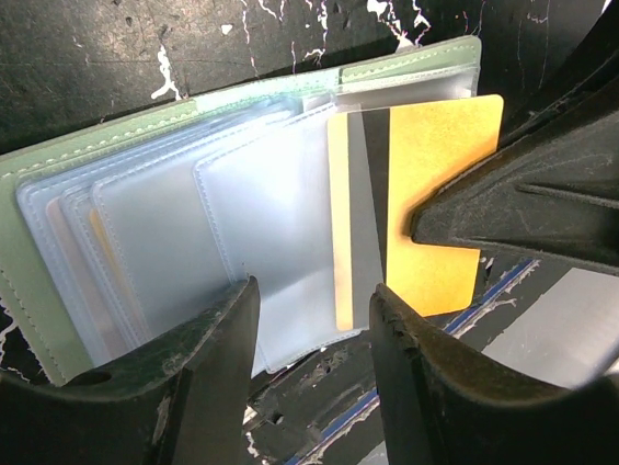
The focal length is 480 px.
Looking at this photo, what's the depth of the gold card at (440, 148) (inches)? 5.7 in.
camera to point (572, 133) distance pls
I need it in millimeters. 136 mm.
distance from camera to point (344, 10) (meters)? 0.138 m.
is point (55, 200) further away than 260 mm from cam No.
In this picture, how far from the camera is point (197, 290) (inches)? 5.5 in.
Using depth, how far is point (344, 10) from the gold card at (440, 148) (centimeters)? 5.0 cm.
